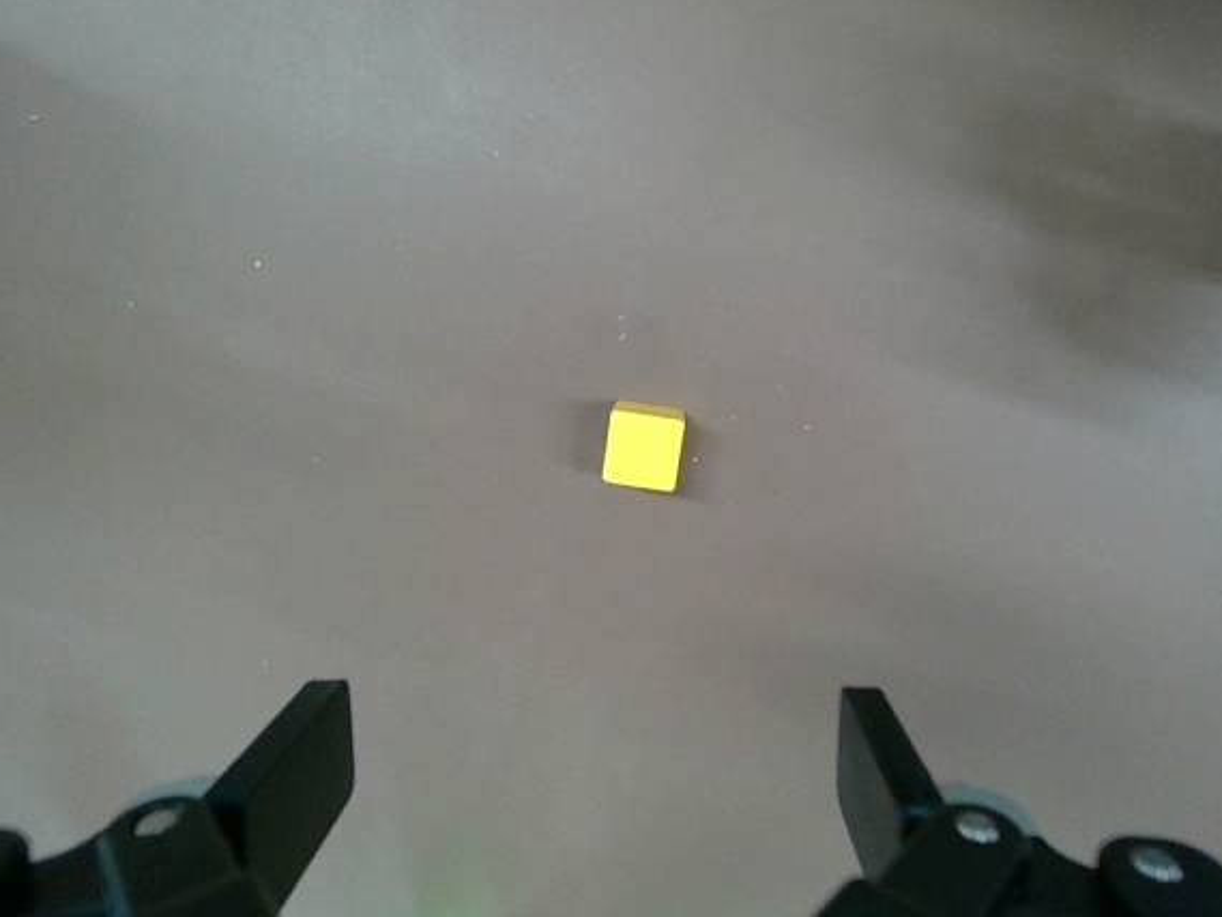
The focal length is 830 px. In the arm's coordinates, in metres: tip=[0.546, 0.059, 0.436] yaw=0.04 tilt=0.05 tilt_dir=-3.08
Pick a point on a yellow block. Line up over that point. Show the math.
Yellow block: at (641, 445)
Where the gripper would land: (668, 425)
Error right in the image ≈ -0.019 m
Error up in the image ≈ -0.013 m
Image right, in the arm's axes = (cos(yaw), sin(yaw)) = (cos(0.04), sin(0.04)) = (0.999, 0.040)
Image up, in the arm's axes = (-sin(yaw), cos(yaw)) = (-0.040, 0.999)
Move = error right · image right + error up · image up = -0.019 · (0.999, 0.040) + (-0.013) · (-0.040, 0.999) = (-0.018, -0.014) m
Target = tip + move = (0.546, 0.059) + (-0.018, -0.014) = (0.528, 0.045) m
Distance to move = √((-0.018)² + (-0.014)²) = 0.023 m
Lined up before moving (within 0.02 m)? 0.023 ≥ 0.02, so no
